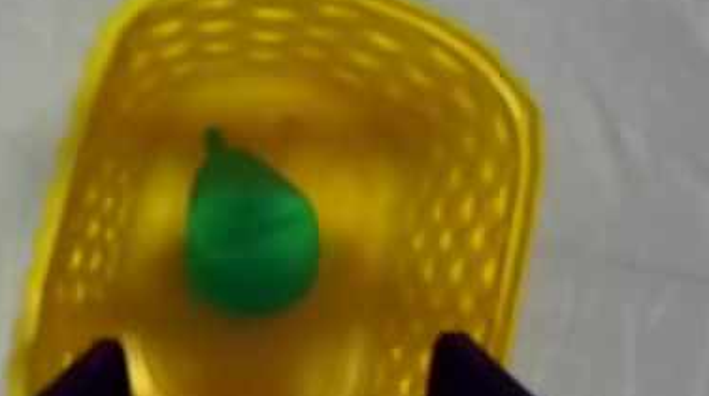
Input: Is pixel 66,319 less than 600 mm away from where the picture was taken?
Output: yes
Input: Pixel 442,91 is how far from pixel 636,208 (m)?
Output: Measured point to point, pixel 636,208 and pixel 442,91 are 0.16 m apart.
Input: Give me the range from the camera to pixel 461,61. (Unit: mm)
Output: Looking through the camera, pixel 461,61 is about 290 mm away.
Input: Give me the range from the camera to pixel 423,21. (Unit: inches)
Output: The depth of pixel 423,21 is 11 in.
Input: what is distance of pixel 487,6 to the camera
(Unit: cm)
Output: The distance between the lens and pixel 487,6 is 40 cm.
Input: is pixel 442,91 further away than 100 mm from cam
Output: yes
